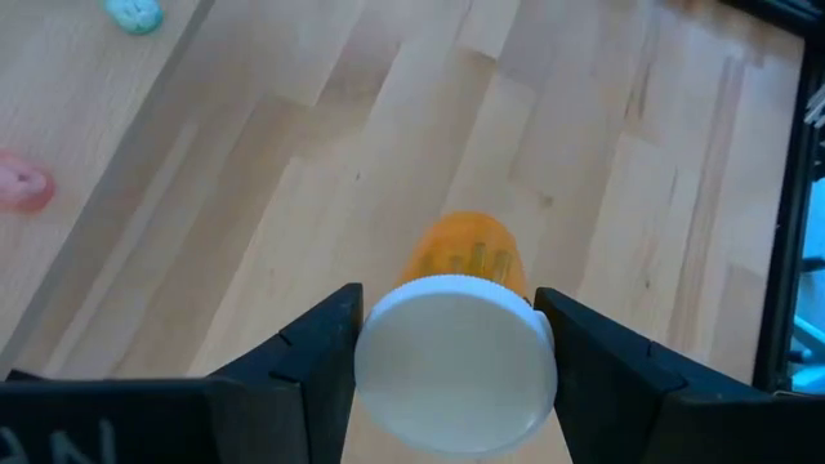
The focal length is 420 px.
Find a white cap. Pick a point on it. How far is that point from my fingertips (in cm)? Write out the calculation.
Where the fingertips would meet: pixel (454, 309), depth ≈ 11.0 cm
White cap: pixel (454, 365), depth ≈ 8.9 cm
Forward = object depth - fingertip depth = 8.9 - 11.0 = -2.1 cm
Right of the fingertips ≈ -0.2 cm
Down from the fingertips ≈ 0.9 cm
Total distance = √(forward² + right² + down²) = √((-2.1)² + (-0.2)² + 0.9²) = 2.3 cm
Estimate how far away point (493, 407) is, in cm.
9.1
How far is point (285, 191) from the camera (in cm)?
36.6
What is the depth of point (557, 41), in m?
0.445
